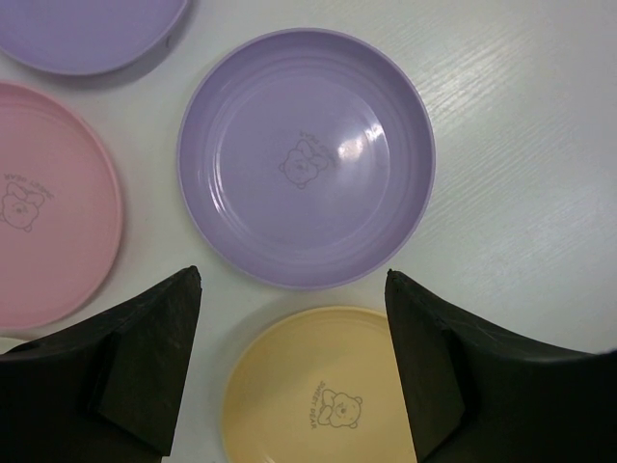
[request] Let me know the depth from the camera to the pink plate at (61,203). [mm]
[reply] 317 millimetres
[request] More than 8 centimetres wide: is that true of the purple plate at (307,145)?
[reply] Yes
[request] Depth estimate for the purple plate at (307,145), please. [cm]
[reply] 31 centimetres
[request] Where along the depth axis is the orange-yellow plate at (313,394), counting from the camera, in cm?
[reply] 33 centimetres
